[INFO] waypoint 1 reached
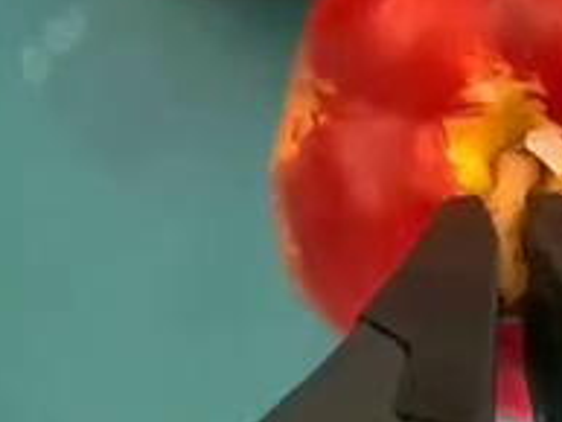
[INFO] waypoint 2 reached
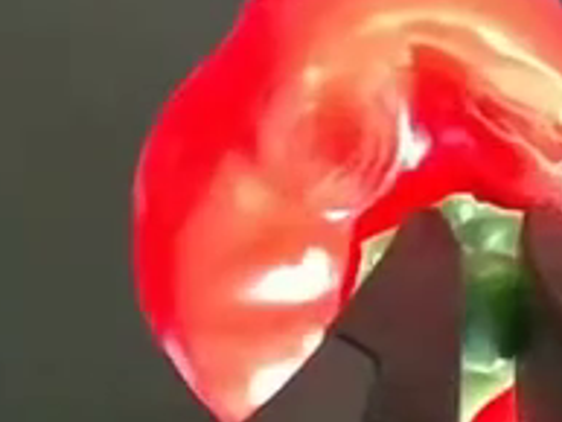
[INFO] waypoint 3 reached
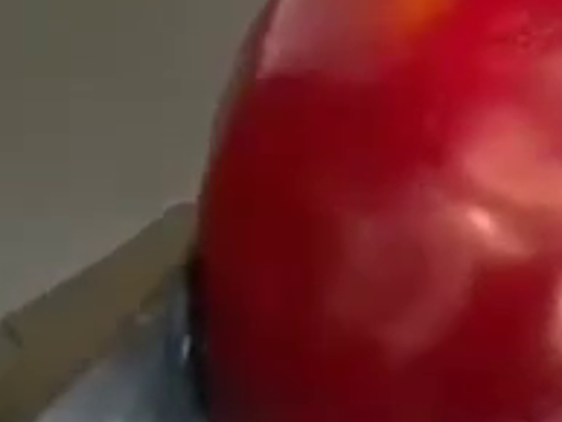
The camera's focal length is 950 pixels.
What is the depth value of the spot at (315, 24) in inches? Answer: approx. 3.3 inches
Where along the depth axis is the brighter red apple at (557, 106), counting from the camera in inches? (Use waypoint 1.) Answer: approx. 4.1 inches
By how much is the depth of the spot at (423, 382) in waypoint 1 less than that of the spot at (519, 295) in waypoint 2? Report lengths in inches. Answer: 1.0 inches
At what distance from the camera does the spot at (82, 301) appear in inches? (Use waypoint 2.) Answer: approx. 10.3 inches
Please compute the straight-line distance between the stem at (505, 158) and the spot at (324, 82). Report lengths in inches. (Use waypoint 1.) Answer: approx. 1.0 inches
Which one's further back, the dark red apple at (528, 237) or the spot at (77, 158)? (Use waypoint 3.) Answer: the spot at (77, 158)
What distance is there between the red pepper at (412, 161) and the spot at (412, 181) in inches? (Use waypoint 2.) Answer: approx. 0.1 inches
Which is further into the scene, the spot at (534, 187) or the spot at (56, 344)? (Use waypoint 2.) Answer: the spot at (56, 344)
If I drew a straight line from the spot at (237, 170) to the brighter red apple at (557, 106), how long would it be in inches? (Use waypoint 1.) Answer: approx. 4.0 inches
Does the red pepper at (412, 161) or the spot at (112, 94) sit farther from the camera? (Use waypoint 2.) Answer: the spot at (112, 94)
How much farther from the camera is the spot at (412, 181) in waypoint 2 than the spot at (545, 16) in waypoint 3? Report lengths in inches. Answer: 1.1 inches
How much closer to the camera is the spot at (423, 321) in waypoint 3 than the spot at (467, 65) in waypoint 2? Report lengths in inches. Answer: 1.2 inches
